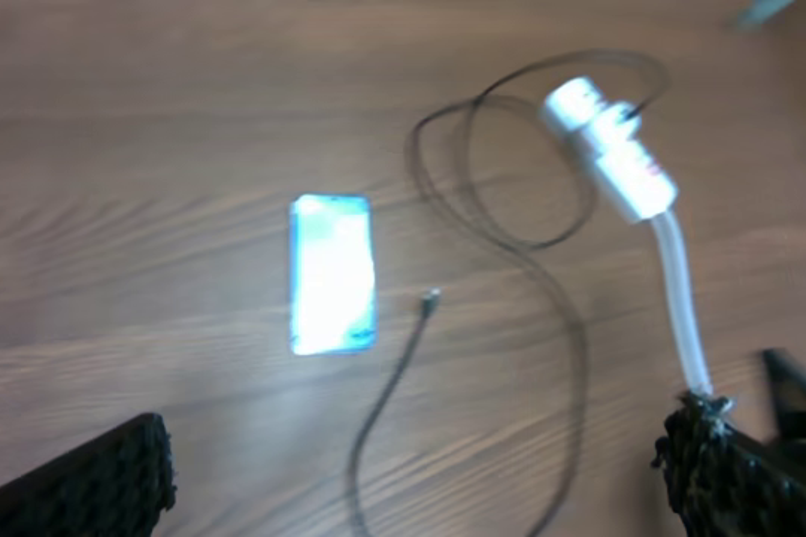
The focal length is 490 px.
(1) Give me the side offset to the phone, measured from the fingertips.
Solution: 7.3 centimeters left
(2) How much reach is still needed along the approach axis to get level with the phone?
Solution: approx. 37.8 centimeters
